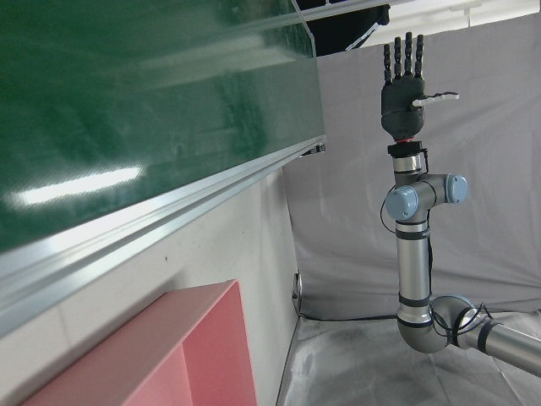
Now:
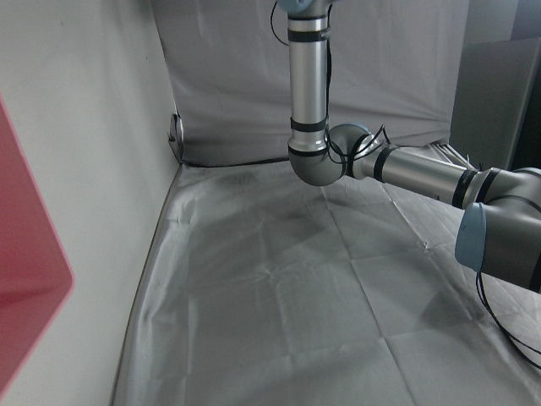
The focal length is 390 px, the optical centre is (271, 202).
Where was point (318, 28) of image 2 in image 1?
[420, 229]
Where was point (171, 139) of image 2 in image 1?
[294, 297]
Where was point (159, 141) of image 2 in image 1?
[286, 300]
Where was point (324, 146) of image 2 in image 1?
[429, 319]
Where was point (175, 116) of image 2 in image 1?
[296, 275]
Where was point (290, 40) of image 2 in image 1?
[397, 236]
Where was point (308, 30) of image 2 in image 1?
[412, 231]
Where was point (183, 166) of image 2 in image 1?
[301, 318]
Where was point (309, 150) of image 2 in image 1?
[416, 321]
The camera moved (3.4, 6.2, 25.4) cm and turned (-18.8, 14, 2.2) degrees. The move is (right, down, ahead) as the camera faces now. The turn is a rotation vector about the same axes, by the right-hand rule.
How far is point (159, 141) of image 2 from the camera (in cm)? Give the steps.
Same point in image 1: (286, 300)
Lens distortion: small
Without the rotation = (286, 300) rotated by (18.8, -14, -2.2) degrees = (191, 171)
Shift in x = 191 - 159 = 32 px
Pixels from centre = 191 - 271 = -80 px
Depth = (focal length * move right - pixels from centre * move ahead) / shift = (390 * 3.4 - (-80) * 25.4) / 32 = (1326 - (-2032)) / 32 = 3358 / 32 = 104.9 cm
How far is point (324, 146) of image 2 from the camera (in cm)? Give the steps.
Same point in image 1: (429, 319)
Lens distortion: small
Without the rotation = (429, 319) rotated by (18.8, -14, -2.2) degrees = (323, 180)
Shift in y = 180 - 146 = 34 px
Pixels from centre = 180 - 202 = -22 px
Depth = (focal length * move down - pixels from centre * move ahead) / shift = (390 * 6.2 - (-22) * 25.4) / 34 = (2418 - (-558.8)) / 34 = 2976.8 / 34 = 87.6 cm
